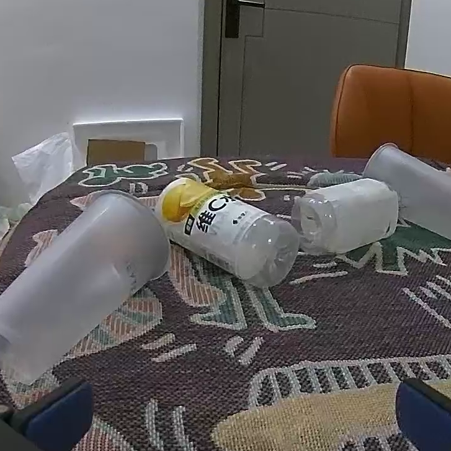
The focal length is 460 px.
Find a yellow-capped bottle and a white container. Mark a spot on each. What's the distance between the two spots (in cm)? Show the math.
Yellow-capped bottle: at (230, 230), depth: about 37.5 cm
White container: at (345, 224), depth: about 42.1 cm
Difference across the image: about 10.5 cm
Depth difference = 42.1 - 37.5 = 4.6 cm
Straight-line distance = sqrt(difference across the image^2 + depth difference^2) = sqrt(10.5^2 + 4.6^2) = 11.5 cm
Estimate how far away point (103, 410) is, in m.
0.261
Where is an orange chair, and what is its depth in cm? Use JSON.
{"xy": [416, 118], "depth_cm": 99.0}
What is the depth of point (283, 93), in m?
1.807
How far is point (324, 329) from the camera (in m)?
0.351
